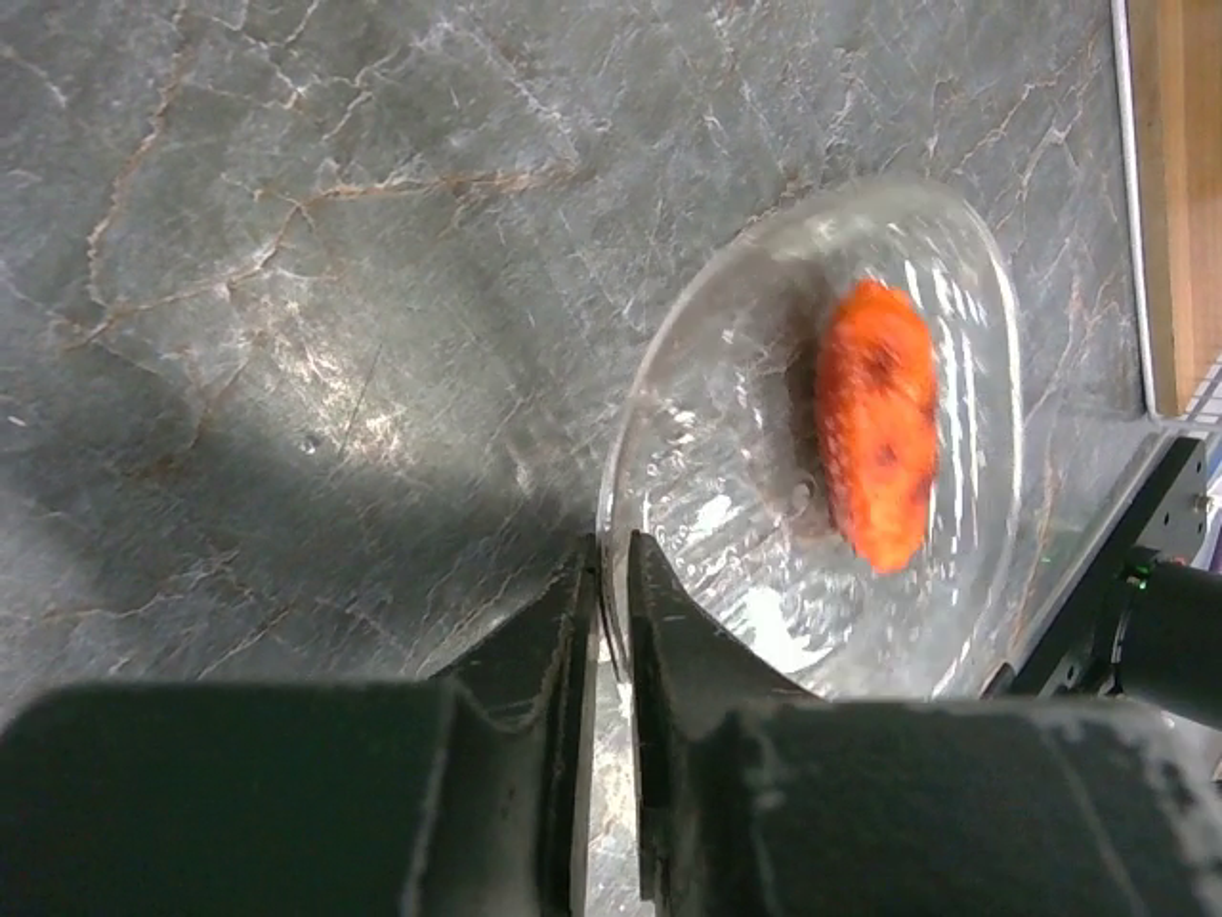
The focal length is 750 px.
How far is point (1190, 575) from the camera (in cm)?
31.2
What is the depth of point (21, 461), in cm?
9.5
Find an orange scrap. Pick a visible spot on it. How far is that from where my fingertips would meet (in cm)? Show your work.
Where the fingertips would meet: pixel (610, 558), depth: about 14.9 cm
Orange scrap: pixel (875, 377), depth: about 16.7 cm
Ahead = object depth - fingertip depth = 16.7 - 14.9 = 1.8 cm
Right of the fingertips: about 5.9 cm
Down from the fingertips: about -3.8 cm
Distance = sqrt(ahead^2 + right^2 + down^2) = sqrt(1.8^2 + 5.9^2 + (-3.8)^2) = 7.2 cm
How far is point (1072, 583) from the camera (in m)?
0.315
